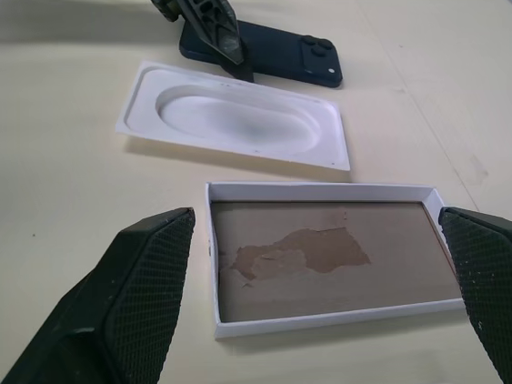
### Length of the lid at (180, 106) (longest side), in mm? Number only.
170

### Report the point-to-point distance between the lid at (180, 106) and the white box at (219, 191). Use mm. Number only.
91

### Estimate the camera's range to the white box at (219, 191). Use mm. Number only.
234

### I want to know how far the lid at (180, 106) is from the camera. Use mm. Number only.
282

